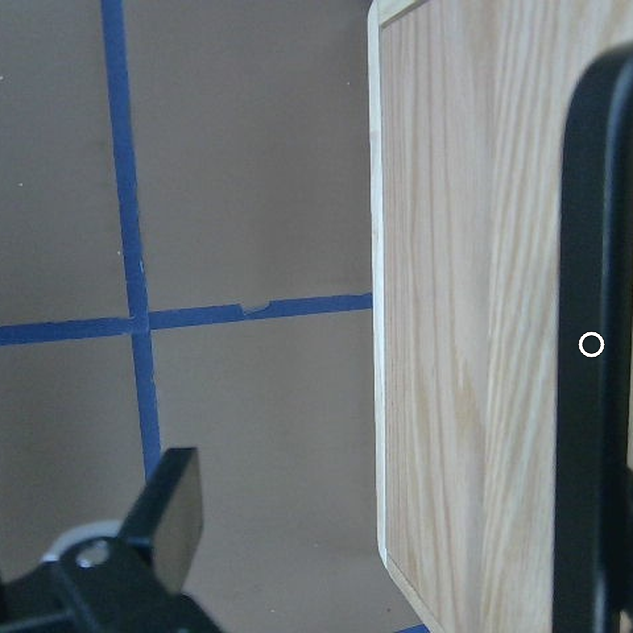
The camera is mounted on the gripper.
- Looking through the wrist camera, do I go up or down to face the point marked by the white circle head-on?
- Up.
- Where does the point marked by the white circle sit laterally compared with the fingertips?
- 3.7cm right.
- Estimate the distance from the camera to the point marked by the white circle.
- 11.7cm.
